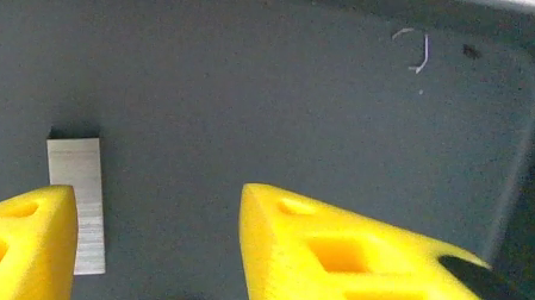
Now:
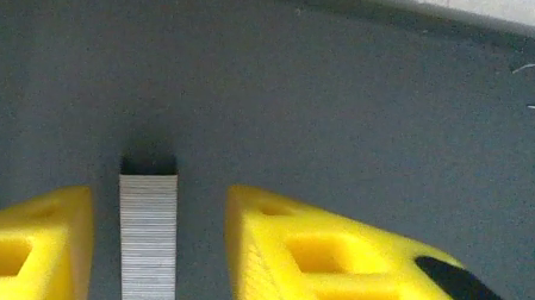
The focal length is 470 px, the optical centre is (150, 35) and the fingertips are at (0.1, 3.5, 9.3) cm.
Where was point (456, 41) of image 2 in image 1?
[340, 10]
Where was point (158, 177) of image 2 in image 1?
[82, 141]
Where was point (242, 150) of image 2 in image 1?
[161, 117]
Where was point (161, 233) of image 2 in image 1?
[88, 194]
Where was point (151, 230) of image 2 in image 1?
[78, 191]
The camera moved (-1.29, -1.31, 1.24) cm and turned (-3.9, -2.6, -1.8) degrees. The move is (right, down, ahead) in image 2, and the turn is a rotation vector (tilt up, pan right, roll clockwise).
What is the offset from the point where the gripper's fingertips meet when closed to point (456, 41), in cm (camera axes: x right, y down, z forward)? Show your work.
In image 1: (340, 10)
Lens distortion: small
Without the rotation = (340, 10) rotated by (3.9, 2.6, 1.8) degrees = (368, -17)
Shift in x = 368 − 456 = -88 px
Pixels from centre = 368 − 150 = 218 px
Depth = (focal length × move right − pixels from centre × move ahead) / shift = (470 × (-1.29) − 218 × 1.24) / (-88) = (-606.3 − 270.32) / (-88) = -876.62 / (-88) = 10.0 cm
Right of the camera = (x − centre x) × depth / focal length = (456 − 150) × 10.0 / 470 = 6.5 cm
Down from the camera = (y − centre y) × depth / focal length = (41 − 35) × 10.0 / 470 = 0.1 cm
From the fingertips = (right, down, depth) − fingertips = (6.5, 0.1, 10.0) − (0.1, 3.5, 9.3) = (6.4, -3.4, 0.7) cm
If I closed now, would that point be between the fingertips? no
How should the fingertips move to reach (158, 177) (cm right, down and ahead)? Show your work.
In image 1: (82, 141)
Lens distortion: small
Without the rotation = (82, 141) rotated by (3.9, 2.6, 1.8) degrees = (102, 106)
Shift in y = 106 − 177 = -71 px
Pixels from centre = 106 − 35 = 71 px
Depth = (focal length × move down − pixels from centre × move ahead) / shift = (470 × (-1.31) − 71 × 1.24) / (-71) = (-615.7 − 88.04) / (-71) = -703.74 / (-71) = 9.9 cm
Right of the camera = (x − centre x) × depth / focal length = (158 − 150) × 9.9 / 470 = 0.2 cm
Down from the camera = (y − centre y) × depth / focal length = (177 − 35) × 9.9 / 470 = 3.0 cm
From the fingertips = (right, down, depth) − fingertips = (0.2, 3.0, 9.9) − (0.1, 3.5, 9.3) = (0.1, -0.5, 0.6) cm
If I closed now, would that point be between the fingertips? maybe
